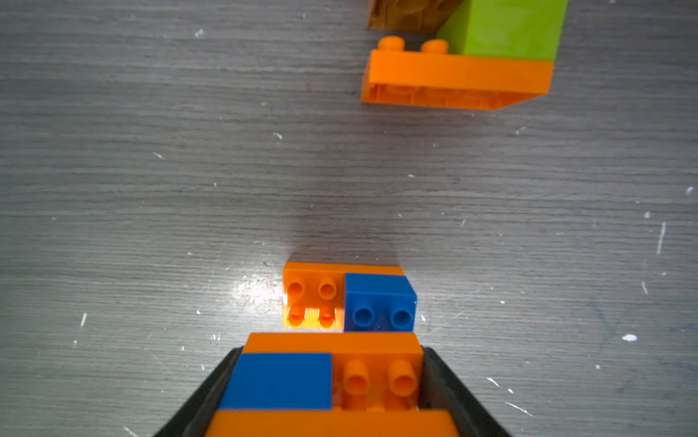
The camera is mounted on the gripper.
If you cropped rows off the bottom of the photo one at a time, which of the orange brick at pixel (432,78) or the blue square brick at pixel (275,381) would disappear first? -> The blue square brick.
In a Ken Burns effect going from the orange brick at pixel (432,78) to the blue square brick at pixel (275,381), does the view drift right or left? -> Left.
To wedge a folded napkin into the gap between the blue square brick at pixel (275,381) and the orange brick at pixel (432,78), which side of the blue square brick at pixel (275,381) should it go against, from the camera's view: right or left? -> Right.
